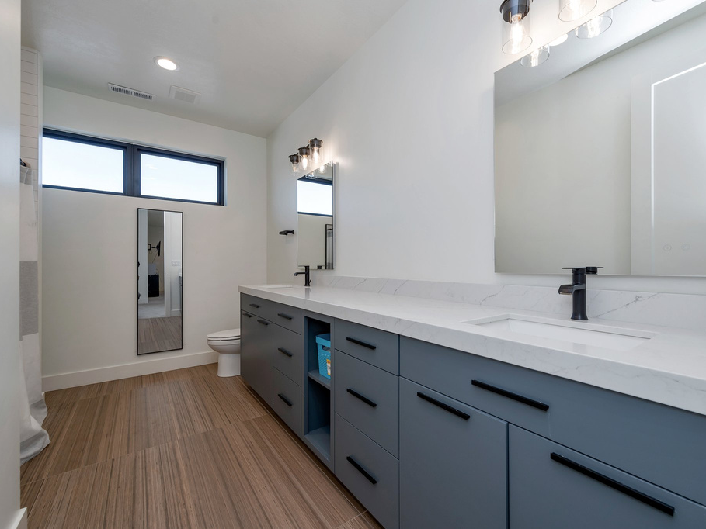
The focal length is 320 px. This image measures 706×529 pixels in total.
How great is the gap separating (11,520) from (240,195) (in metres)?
3.20

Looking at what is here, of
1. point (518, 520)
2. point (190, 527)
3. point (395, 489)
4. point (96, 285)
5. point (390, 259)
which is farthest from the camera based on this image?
point (96, 285)

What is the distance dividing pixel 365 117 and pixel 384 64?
14.1 inches

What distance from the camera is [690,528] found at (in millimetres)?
517

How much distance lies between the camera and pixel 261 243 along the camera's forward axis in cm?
402

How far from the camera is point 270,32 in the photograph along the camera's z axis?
223 cm

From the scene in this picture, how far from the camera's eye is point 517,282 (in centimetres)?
139

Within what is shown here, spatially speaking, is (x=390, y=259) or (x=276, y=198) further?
(x=276, y=198)

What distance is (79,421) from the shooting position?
2.31 meters

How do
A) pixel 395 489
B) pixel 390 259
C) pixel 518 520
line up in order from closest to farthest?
pixel 518 520 → pixel 395 489 → pixel 390 259

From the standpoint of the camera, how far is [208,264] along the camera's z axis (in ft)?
12.0

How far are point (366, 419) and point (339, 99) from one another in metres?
2.42

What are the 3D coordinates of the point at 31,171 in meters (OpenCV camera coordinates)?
(-2.12, -0.62, 2.21)

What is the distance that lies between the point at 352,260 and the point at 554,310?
1.55 m

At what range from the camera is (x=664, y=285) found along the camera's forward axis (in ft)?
3.21

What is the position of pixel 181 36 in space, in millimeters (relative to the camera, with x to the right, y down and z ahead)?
(-1197, -1607, 2285)

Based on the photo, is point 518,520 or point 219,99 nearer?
point 518,520

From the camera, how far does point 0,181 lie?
1083mm

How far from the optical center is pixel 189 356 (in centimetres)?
352

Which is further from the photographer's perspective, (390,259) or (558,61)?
(390,259)

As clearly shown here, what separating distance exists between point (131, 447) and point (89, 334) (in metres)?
1.63

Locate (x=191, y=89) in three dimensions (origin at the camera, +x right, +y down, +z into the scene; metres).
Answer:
(-1.46, -1.60, 2.96)

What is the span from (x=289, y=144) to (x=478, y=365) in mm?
3227
